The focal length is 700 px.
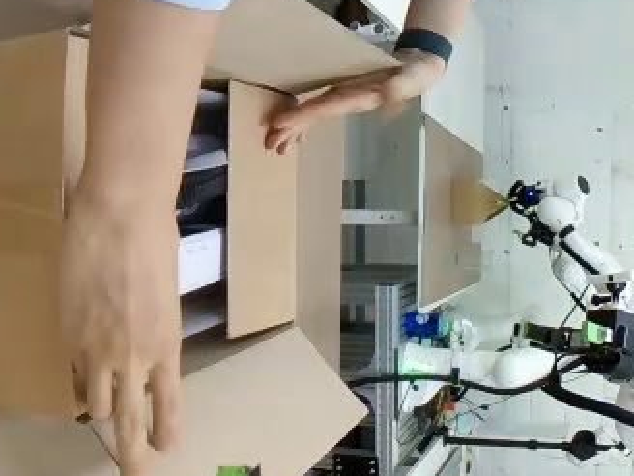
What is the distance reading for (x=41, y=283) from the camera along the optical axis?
17.07 inches

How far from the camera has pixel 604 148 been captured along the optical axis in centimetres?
318.1

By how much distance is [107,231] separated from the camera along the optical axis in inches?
14.18

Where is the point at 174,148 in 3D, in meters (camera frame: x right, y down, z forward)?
(-0.074, -0.047, 0.357)

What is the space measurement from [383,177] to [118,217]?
2367mm

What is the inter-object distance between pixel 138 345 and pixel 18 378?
0.441 feet

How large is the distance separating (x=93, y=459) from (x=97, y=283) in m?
0.290

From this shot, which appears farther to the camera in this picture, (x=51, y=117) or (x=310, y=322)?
(x=310, y=322)

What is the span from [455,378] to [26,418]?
171.0cm

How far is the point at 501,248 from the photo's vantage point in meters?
3.219

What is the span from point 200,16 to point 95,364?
20.1 centimetres

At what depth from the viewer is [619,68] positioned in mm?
3135

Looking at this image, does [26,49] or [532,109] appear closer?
[26,49]

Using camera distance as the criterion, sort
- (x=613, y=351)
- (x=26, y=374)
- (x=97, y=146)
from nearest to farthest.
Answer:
(x=97, y=146) < (x=26, y=374) < (x=613, y=351)

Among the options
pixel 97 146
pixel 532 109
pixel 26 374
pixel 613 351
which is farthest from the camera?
pixel 532 109

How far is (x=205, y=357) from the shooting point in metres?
0.658

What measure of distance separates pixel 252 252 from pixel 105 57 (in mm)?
369

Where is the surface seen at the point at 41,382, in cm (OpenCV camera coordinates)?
(-18.9, 9.4, 44.3)

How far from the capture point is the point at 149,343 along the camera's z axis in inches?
15.21

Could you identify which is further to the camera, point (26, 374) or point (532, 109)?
point (532, 109)

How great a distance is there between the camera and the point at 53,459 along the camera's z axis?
539mm

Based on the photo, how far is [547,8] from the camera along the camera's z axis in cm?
328.6

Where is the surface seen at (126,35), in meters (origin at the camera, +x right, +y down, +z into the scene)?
(-0.094, -0.098, 0.324)
